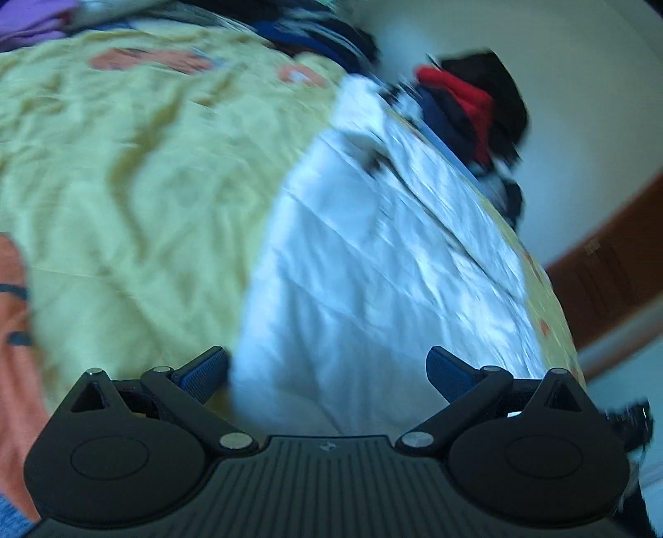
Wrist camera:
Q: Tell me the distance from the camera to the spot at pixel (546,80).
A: 1.52 m
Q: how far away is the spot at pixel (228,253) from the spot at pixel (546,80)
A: 2.59 m
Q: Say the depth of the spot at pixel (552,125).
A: 1.64 m
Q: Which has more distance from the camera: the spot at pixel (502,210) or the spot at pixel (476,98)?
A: the spot at pixel (502,210)
